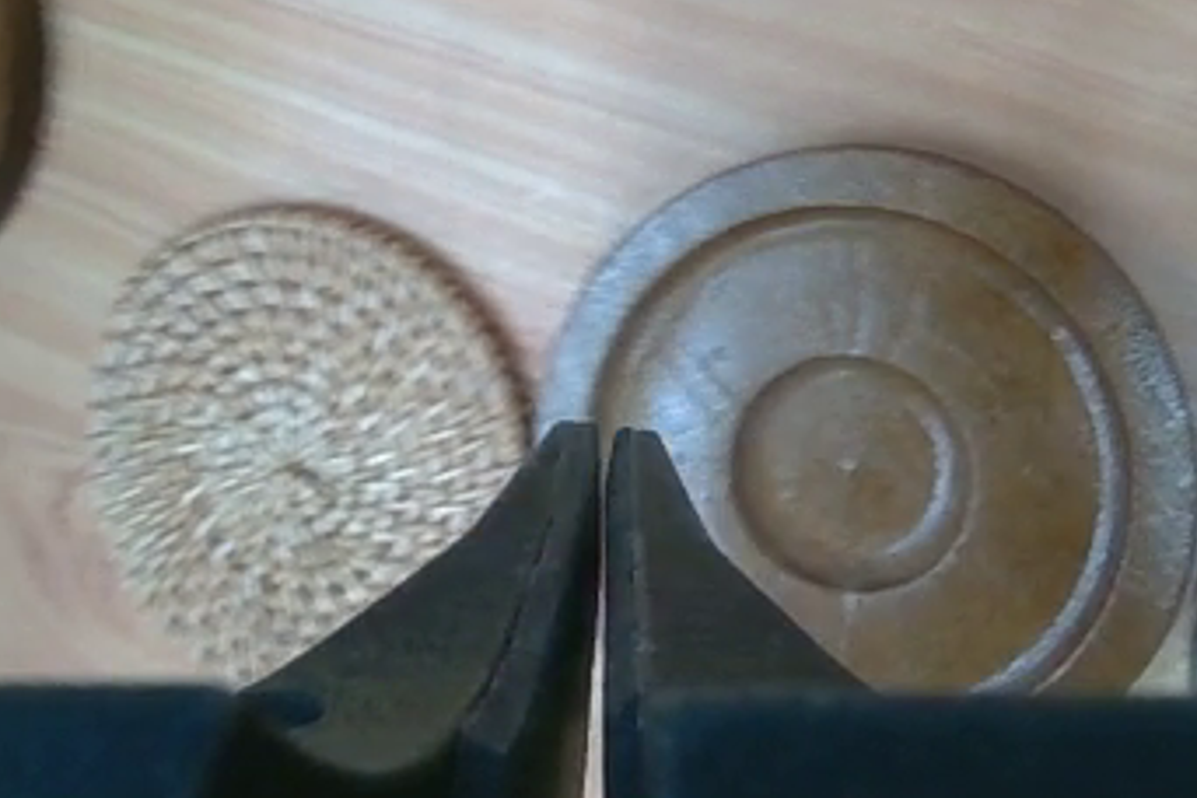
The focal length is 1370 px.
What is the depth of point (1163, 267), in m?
0.213
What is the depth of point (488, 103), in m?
0.244
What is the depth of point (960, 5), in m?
0.217
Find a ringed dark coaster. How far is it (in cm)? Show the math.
Position in the image: (908, 386)
Opposite edges: (665, 208), (1173, 614)
Size in pixels = √((1173 - 665)² + (614 - 208)²) = 650 px
True size ≈ 10.5 cm
Depth = focal length × true size / size in pixels = 1370 × 10.5 / 650 = 22.1 cm
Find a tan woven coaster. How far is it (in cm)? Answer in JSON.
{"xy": [309, 397], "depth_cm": 26.0}
